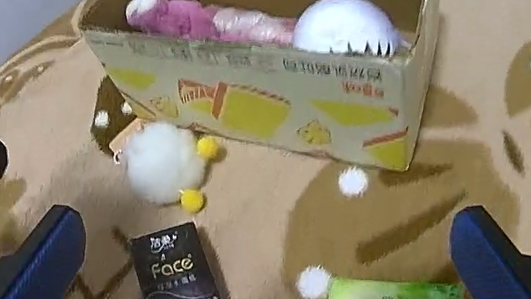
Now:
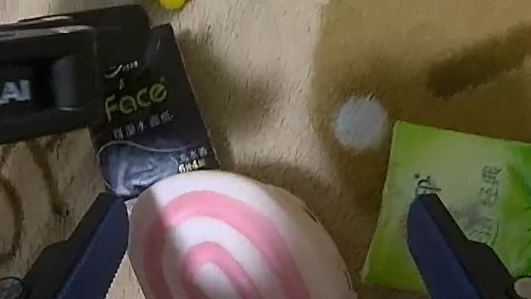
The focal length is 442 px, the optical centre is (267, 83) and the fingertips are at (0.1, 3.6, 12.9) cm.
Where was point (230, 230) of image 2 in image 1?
out of view
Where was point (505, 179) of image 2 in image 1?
out of view
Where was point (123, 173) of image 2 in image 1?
out of view
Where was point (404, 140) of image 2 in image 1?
[337, 287]
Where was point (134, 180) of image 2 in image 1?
out of view
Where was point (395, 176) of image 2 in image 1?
out of view
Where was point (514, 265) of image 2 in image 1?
out of view
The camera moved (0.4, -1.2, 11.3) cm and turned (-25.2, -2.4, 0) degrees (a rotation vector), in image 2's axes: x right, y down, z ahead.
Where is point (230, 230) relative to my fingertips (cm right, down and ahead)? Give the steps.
Match in image 1: out of view, so can't triangulate
Estimated depth ≈ 11.3 cm
Right of the camera ≈ -1.0 cm
Down from the camera ≈ 3.9 cm
From the fingertips = (right, down, depth) - fingertips = (-1.0, 3.9, 11.3) - (0.1, 3.6, 12.9) = (-1.1, 0.3, -1.6) cm
Would the fingertips close on that exact spot? yes
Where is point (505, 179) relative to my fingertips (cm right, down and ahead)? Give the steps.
Match in image 1: out of view, so can't triangulate
Estimated depth ≈ 11.9 cm
Right of the camera ≈ 7.3 cm
Down from the camera ≈ 2.9 cm
From the fingertips = (right, down, depth) - fingertips = (7.3, 2.9, 11.9) - (0.1, 3.6, 12.9) = (7.2, -0.7, -1.0) cm
Would the fingertips close on that exact spot? no
